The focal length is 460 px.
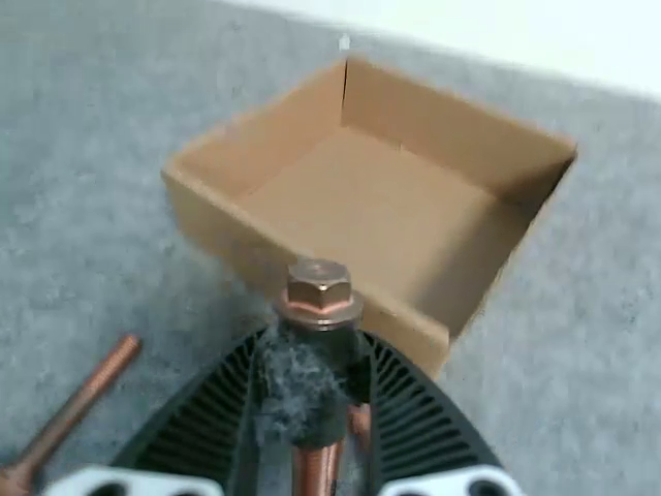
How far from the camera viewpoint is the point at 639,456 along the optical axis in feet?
0.639

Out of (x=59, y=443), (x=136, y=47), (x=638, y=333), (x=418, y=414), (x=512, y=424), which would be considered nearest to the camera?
(x=418, y=414)

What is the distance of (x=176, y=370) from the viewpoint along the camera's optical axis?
207 millimetres

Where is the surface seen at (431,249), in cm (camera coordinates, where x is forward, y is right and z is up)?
(25.9, 5.0, -0.1)

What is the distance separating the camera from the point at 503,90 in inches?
14.82

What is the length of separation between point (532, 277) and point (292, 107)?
0.547 ft

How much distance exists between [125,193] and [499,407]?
0.233 metres

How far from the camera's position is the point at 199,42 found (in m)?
0.403

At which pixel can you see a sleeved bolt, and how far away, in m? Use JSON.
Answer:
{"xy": [317, 290], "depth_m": 0.100}

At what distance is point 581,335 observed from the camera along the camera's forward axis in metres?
0.231

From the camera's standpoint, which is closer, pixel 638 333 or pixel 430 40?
pixel 638 333

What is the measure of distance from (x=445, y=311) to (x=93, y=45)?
14.32 inches

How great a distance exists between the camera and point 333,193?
28.4cm

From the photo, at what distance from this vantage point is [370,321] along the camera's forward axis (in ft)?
0.612

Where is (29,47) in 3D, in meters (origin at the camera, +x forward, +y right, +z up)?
(0.385, -0.260, 0.167)

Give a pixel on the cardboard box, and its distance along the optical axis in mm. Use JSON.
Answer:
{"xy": [259, 259], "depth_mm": 211}

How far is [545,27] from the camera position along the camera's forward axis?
37.6cm

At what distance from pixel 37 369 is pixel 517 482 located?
0.679 ft

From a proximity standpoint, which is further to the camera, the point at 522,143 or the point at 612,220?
the point at 612,220
